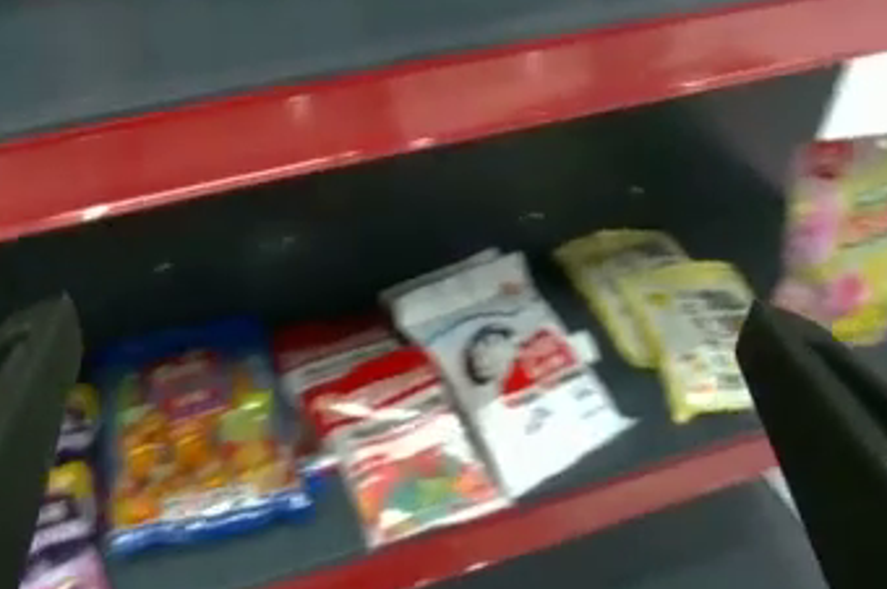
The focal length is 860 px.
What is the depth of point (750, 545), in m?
1.041
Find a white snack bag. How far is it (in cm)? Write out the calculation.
Location: (476, 316)
Edges: (450, 275), (572, 463)
Size in the image = sqrt((572 - 450)^2 + (463 - 275)^2) = 224 px
Physical size: about 19.9 cm
Distance = focal length * physical size / size in the image = 860 * 19.9 / 224 = 76.4 cm
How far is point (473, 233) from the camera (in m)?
0.849
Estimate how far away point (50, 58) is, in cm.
41.8
